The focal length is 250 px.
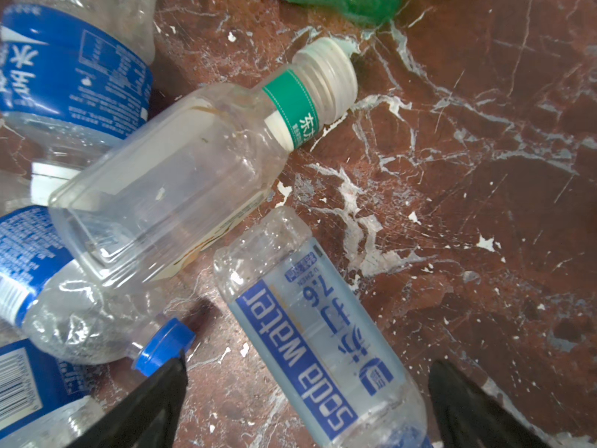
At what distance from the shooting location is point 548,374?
159 mm

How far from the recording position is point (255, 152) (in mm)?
125

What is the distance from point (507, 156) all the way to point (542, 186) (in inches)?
1.15

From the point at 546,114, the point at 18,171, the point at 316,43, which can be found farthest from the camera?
the point at 18,171

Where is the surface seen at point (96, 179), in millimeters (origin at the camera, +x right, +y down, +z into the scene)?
(-91, -19, 117)

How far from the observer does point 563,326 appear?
0.522ft

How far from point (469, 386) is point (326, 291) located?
60 millimetres

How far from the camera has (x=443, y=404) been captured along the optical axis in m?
0.083

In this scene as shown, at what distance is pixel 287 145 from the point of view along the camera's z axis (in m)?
0.140

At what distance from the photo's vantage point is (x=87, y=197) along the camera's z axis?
0.380ft

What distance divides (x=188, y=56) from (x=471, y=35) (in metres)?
0.194

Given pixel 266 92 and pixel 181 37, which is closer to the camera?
pixel 266 92

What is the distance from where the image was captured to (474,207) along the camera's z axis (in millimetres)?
165

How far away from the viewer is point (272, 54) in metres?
0.177

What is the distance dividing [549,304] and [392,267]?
104 mm

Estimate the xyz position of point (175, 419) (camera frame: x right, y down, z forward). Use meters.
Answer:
(-0.042, 0.063, 0.087)

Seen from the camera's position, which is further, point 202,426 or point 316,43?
point 202,426
